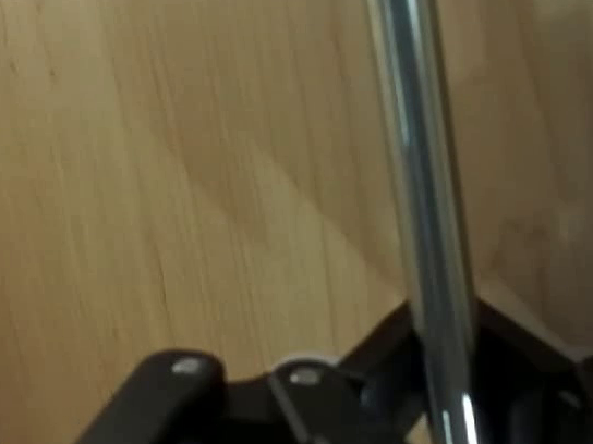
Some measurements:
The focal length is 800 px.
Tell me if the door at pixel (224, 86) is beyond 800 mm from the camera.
no
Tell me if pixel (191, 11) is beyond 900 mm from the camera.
no
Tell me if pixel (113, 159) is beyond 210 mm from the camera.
yes
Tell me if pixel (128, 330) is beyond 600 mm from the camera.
no
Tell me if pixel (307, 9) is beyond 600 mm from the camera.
no
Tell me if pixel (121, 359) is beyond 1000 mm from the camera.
no
